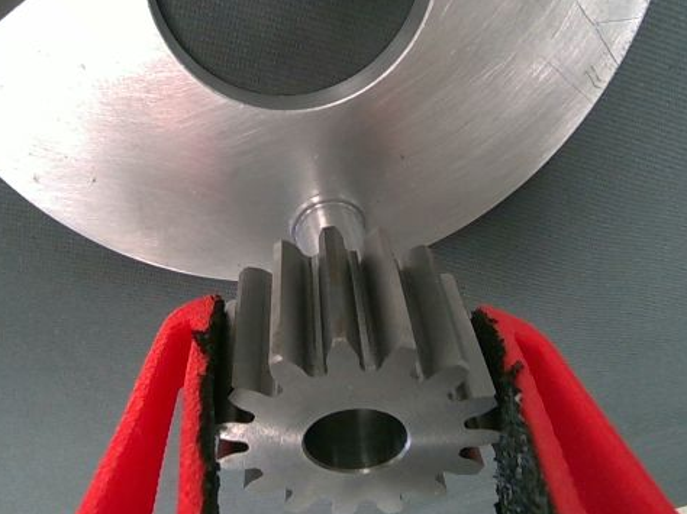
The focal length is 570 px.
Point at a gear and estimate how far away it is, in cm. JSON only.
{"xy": [363, 393], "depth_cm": 7.6}
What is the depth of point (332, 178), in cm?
11.8
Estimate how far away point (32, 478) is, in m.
0.169
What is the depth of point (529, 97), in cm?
11.3
